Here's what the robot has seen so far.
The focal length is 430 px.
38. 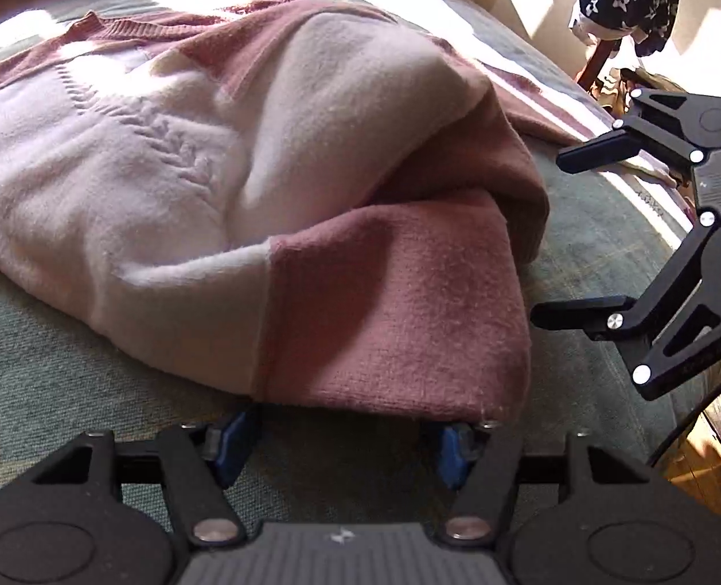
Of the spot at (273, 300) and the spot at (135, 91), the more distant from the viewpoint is the spot at (135, 91).
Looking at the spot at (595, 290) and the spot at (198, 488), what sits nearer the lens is the spot at (198, 488).
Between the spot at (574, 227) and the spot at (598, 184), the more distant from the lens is the spot at (598, 184).
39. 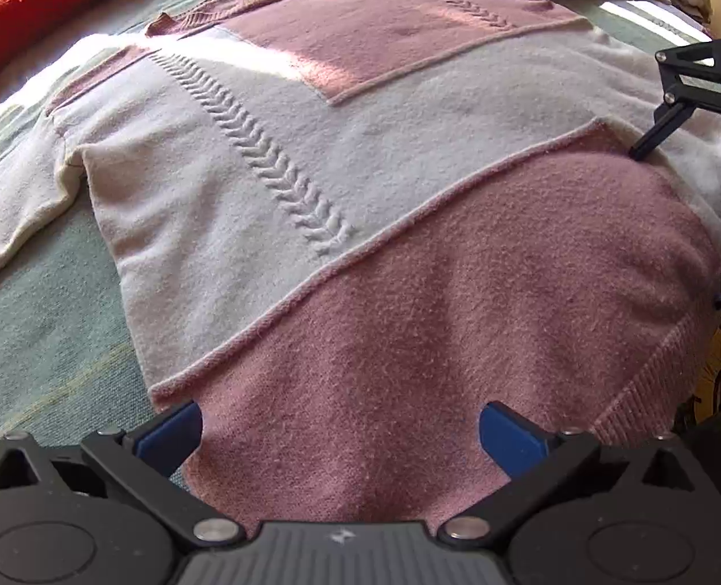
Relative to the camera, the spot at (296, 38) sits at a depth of 28.7 centimetres.
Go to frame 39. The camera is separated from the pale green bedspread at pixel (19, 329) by 18.6 centimetres.
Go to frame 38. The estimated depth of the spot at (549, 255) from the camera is 26.1 centimetres.
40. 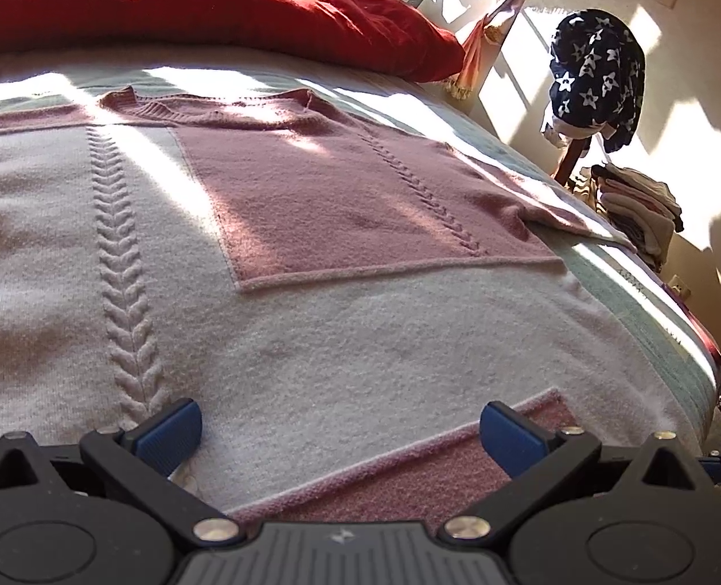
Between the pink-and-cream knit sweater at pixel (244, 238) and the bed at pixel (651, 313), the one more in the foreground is the pink-and-cream knit sweater.
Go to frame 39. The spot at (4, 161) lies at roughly 26.9 centimetres from the camera.
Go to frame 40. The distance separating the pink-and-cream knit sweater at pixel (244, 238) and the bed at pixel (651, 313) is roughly 43.9 centimetres.
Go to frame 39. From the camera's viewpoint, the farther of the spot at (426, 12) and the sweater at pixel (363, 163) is the spot at (426, 12).
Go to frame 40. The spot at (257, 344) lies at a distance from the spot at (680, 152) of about 166.8 centimetres.
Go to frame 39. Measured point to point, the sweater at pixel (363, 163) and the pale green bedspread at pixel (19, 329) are 21.7 centimetres apart.
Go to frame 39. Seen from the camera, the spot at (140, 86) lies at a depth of 27.6 centimetres.
